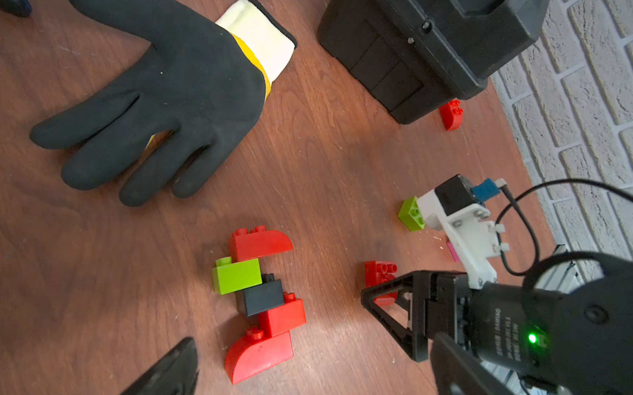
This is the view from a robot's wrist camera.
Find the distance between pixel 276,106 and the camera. Roughly 27.3 cm
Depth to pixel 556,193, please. Roughly 60.8 cm
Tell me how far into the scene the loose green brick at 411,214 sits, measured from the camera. Roughly 31.7 cm
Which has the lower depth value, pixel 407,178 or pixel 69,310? Pixel 69,310
